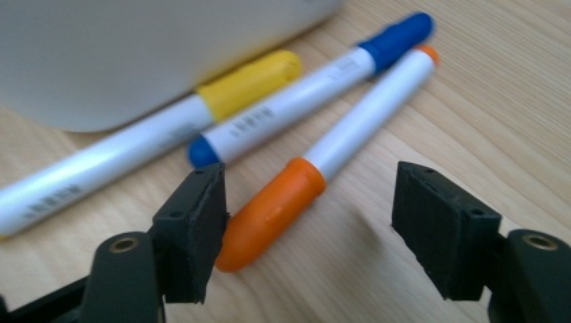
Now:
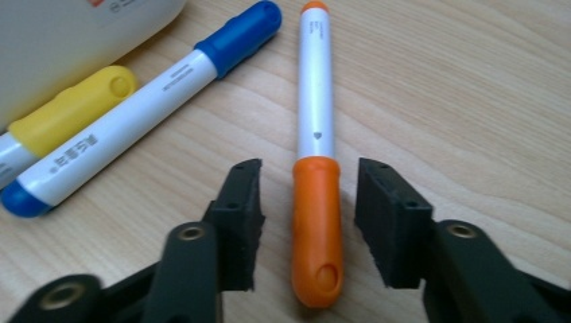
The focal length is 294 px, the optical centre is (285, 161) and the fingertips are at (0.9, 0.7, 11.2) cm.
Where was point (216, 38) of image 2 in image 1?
[379, 41]
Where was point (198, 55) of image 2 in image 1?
[363, 55]
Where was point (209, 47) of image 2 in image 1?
[373, 49]
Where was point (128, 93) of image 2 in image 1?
[295, 78]
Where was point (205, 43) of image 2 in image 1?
[369, 44]
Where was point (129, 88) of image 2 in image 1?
[297, 74]
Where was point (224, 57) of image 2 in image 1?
[384, 61]
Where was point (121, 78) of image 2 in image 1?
[292, 63]
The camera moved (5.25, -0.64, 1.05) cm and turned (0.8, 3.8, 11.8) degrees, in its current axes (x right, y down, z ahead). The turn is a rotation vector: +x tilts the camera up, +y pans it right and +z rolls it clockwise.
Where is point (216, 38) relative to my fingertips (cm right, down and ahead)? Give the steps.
In image 1: (379, 41)
Lens distortion: small
Without the rotation = (379, 41) rotated by (-0.8, -3.8, -11.8) degrees = (332, 33)
Parallax in x = 332 - 216 = 116 px
Pixels from centre = 332 - 285 = 47 px
Depth = (focal length × move right - pixels from centre × move ahead) / parallax = (294 × 5.25 - 47 × 1.05) / 116 = (1543.5 - 49.35) / 116 = 1494.15 / 116 = 12.9 cm
Right of the camera = (x - centre x) × depth / focal length = (216 - 285) × 12.9 / 294 = -3.0 cm
Down from the camera = (y - centre y) × depth / focal length = (38 - 161) × 12.9 / 294 = -5.4 cm
Offset = (right, down, depth) - fingertips = (-3.0, -5.4, 12.9) - (0.9, 0.7, 11.2) = (-3.9, -6.1, 1.7) cm
Between the fingers? no
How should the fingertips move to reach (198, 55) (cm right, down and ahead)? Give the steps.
In image 1: (363, 55)
Lens distortion: small
Without the rotation = (363, 55) rotated by (-0.8, -3.8, -11.8) degrees = (320, 49)
Parallax in x = 320 - 198 = 122 px
Pixels from centre = 320 - 285 = 35 px
Depth = (focal length × move right - pixels from centre × move ahead) / parallax = (294 × 5.25 - 35 × 1.05) / 122 = (1543.5 - 36.75) / 122 = 1506.75 / 122 = 12.4 cm
Right of the camera = (x - centre x) × depth / focal length = (198 - 285) × 12.4 / 294 = -3.7 cm
Down from the camera = (y - centre y) × depth / focal length = (55 - 161) × 12.4 / 294 = -4.5 cm
Offset = (right, down, depth) - fingertips = (-3.7, -4.5, 12.4) - (0.9, 0.7, 11.2) = (-4.6, -5.2, 1.2) cm
Between the fingers? no
